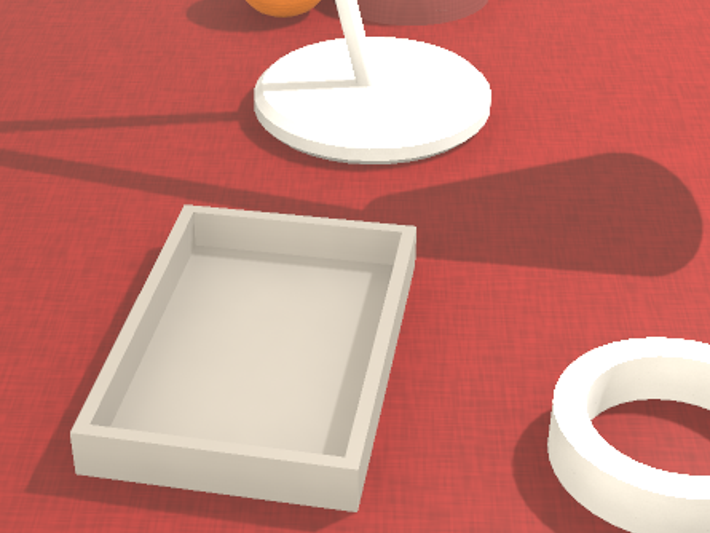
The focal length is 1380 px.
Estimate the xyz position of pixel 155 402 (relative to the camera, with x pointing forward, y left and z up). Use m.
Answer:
(0.609, 0.089, -0.061)

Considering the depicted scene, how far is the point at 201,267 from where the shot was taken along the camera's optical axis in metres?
0.699

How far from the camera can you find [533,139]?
2.685ft

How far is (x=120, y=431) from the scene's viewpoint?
562 millimetres

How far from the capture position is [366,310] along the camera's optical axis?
26.36 inches

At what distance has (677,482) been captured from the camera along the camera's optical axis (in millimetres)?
542

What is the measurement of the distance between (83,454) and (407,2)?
1.562 feet

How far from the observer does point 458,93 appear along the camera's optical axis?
0.827 metres

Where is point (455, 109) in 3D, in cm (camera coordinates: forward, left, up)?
(81.0, -5.8, 9.1)

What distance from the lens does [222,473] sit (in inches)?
22.01

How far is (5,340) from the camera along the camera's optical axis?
650mm
